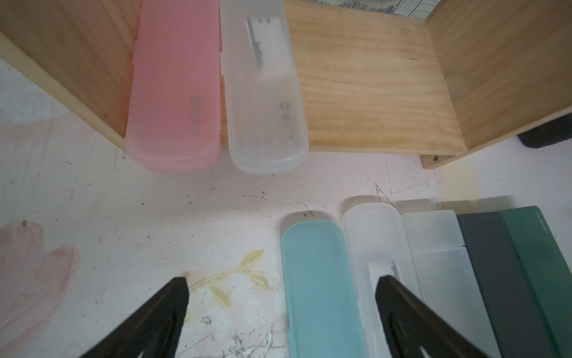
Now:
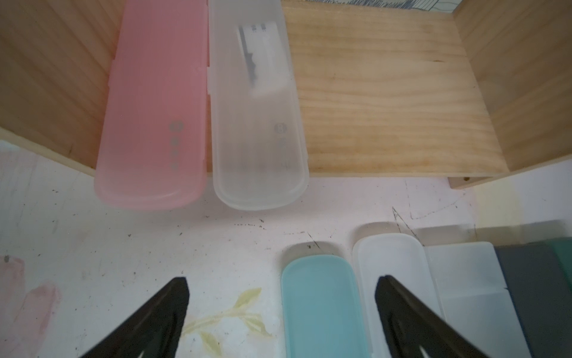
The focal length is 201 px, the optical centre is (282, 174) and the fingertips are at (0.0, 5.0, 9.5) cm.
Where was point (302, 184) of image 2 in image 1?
[303, 152]
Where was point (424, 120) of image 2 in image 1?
[401, 107]
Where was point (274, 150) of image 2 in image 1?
[280, 123]
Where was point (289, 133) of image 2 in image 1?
[292, 110]
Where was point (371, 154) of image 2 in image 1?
[358, 132]
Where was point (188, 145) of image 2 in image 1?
[206, 116]
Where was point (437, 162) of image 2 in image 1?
[411, 141]
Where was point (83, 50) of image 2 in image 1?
[115, 30]
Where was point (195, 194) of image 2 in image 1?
[212, 158]
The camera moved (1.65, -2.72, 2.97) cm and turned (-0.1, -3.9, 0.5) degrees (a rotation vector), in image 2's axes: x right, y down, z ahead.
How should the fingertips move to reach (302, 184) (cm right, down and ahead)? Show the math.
Match in image 1: (303, 152)
Lens distortion: small
Corrected for the turn = (303, 152) rotated by (0.1, 3.9, -0.5) degrees = (317, 151)
Parallax in y = 151 - 184 = -33 px
Pixels from centre = 151 - 174 = -23 px
Depth = (focal length × move down - pixels from centre × move ahead) / parallax = (201 × (-2.72) - (-23) × 2.97) / (-33) = (-546.72 - (-68.31)) / (-33) = -478.41 / (-33) = 14.5 cm
Right of the camera = (x - centre x) × depth / focal length = (302 - 282) × 14.5 / 201 = 1.4 cm
Down from the camera = (y - centre y) × depth / focal length = (184 - 174) × 14.5 / 201 = 0.7 cm
From the fingertips = (right, down, depth) - fingertips = (1.4, 0.7, 14.5) - (0.0, 5.0, 9.5) = (1.4, -4.3, 5.0) cm
Would closing now pinch that exact spot? no
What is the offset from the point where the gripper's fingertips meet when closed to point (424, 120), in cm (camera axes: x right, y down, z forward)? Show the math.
Match in image 1: (401, 107)
Lens distortion: small, but non-square pixels can throw off triangulation
Estimated depth ≈ 20.4 cm
Right of the camera ≈ 14.4 cm
Down from the camera ≈ -5.1 cm
From the fingertips = (right, down, depth) - fingertips = (14.4, -5.1, 20.4) - (0.0, 5.0, 9.5) = (14.4, -10.1, 10.9) cm
Would closing now pinch that exact spot? no
